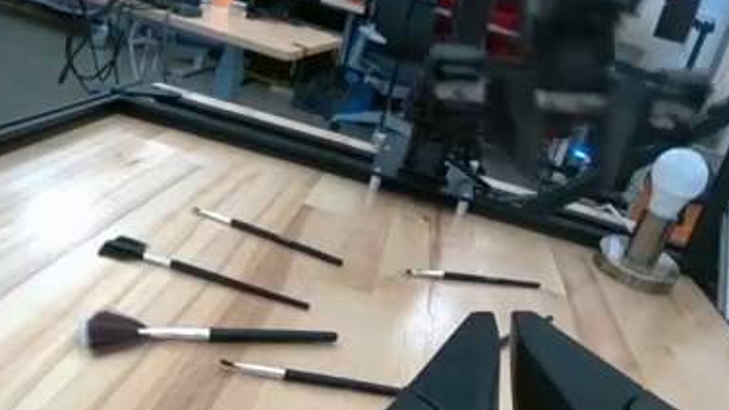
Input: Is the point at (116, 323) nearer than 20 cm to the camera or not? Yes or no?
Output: no
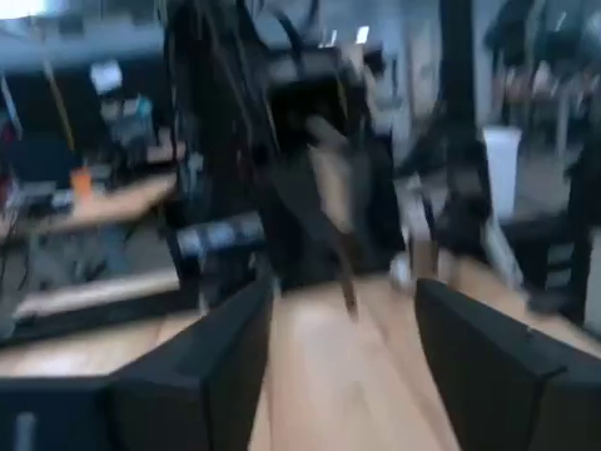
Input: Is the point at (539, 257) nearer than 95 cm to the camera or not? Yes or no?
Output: yes
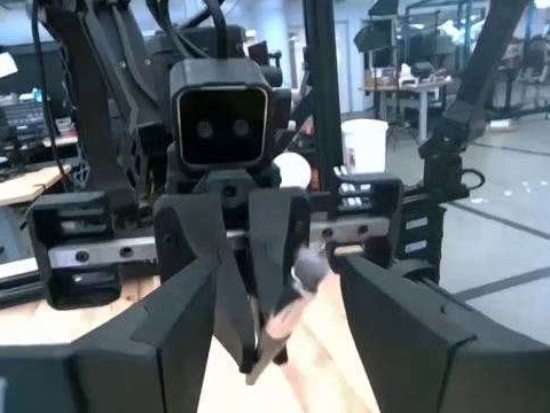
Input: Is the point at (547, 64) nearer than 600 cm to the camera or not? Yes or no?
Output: yes
